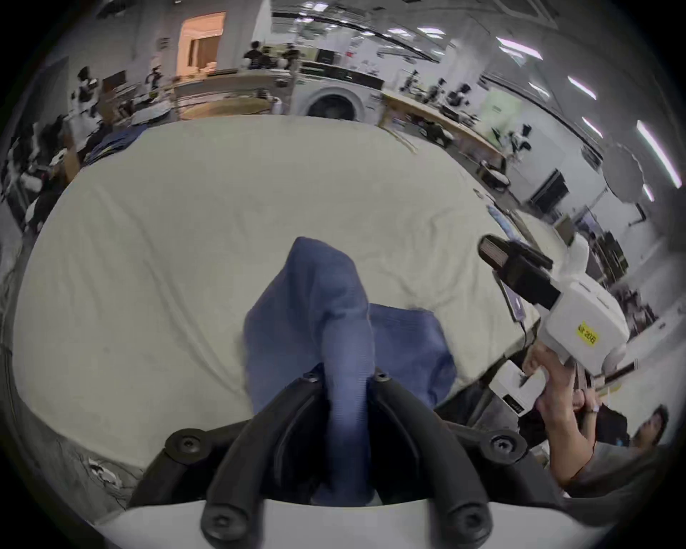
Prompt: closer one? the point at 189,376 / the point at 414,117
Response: point at 189,376

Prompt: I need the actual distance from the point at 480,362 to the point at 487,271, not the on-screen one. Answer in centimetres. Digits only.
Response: 26.1

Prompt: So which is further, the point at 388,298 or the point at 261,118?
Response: point at 261,118

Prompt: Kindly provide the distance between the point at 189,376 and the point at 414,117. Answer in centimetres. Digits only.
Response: 579.7

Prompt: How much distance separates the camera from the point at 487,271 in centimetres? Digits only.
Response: 45.4

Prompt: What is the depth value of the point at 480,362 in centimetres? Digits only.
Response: 30.4

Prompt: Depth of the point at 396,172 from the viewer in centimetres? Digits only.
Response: 58.8

